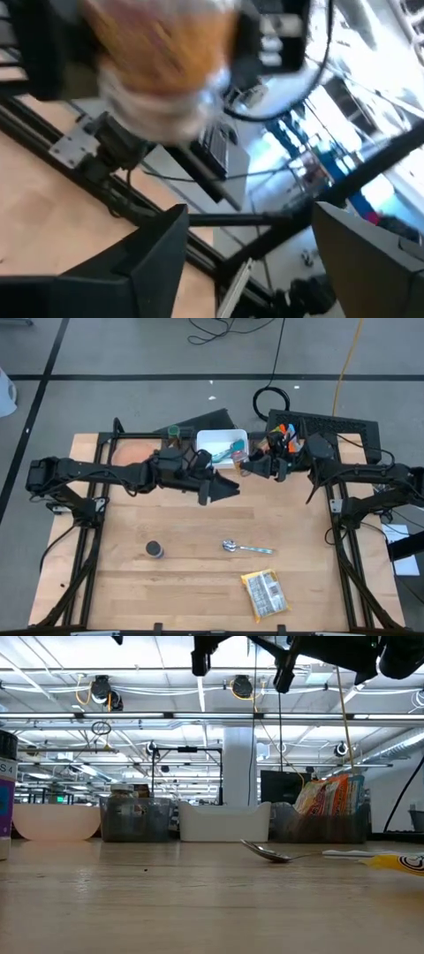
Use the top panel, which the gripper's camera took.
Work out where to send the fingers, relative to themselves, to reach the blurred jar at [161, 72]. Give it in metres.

Left 0.027 m; up 0.052 m; back 0.012 m

